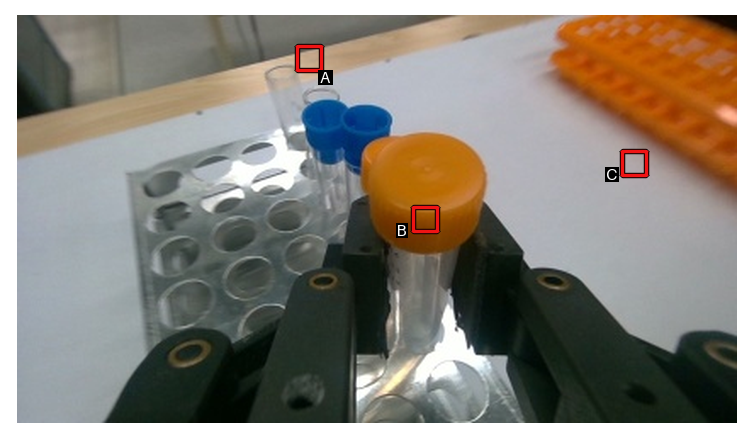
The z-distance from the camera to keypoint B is 7 cm.
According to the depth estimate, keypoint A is 44 cm from the camera.
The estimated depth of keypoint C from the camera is 29 cm.
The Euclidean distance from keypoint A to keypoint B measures 43 cm.
